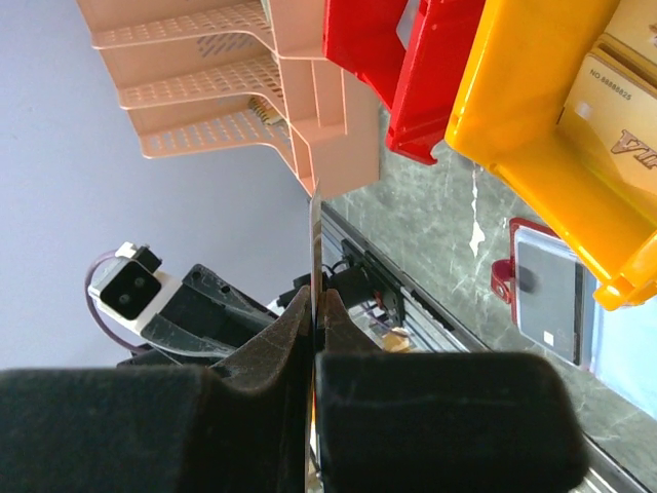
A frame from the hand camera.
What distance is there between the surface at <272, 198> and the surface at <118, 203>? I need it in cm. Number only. 29.5
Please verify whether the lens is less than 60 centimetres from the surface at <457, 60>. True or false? true
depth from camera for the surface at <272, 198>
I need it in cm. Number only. 86.7
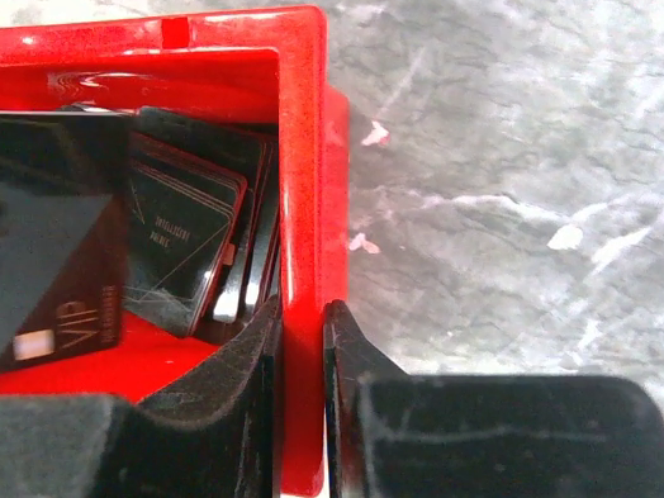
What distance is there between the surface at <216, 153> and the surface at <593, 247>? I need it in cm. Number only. 13.7
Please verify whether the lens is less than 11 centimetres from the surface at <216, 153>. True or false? false
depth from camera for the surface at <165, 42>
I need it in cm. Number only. 11.5
